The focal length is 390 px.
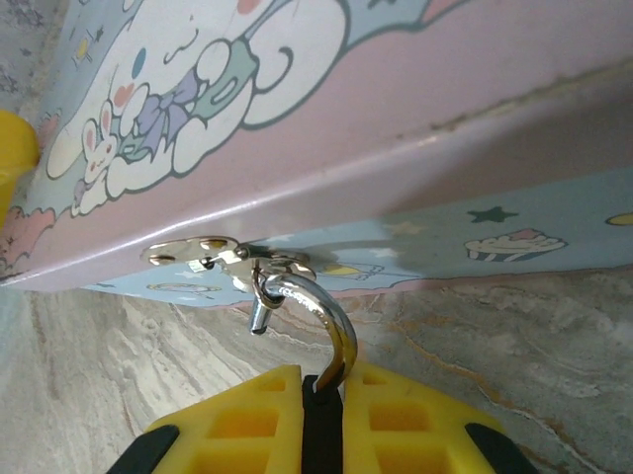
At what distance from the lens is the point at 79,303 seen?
246 millimetres

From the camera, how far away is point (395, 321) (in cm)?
11.2

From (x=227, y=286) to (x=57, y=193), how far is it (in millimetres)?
50

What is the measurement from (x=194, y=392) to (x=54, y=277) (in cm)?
8.3

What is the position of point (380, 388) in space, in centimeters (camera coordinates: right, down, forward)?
(1.2, 3.0, 7.7)

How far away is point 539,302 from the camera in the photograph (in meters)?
0.09

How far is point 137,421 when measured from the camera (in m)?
0.17

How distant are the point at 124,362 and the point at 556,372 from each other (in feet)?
0.62

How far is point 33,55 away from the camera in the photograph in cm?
59.0

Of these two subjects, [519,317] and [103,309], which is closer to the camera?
[519,317]

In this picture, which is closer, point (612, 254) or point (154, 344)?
point (612, 254)

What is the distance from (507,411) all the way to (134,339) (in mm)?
174

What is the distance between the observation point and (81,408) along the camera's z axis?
209mm

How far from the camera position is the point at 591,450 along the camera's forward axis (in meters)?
0.08

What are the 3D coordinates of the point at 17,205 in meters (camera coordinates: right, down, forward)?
(-0.092, -0.010, 0.117)

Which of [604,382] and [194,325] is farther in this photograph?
[194,325]

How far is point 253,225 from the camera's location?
6.0 centimetres

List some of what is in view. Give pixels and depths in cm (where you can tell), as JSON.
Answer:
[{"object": "padlock", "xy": [333, 327]}, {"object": "small metal hasp", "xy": [213, 254], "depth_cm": 7.2}]
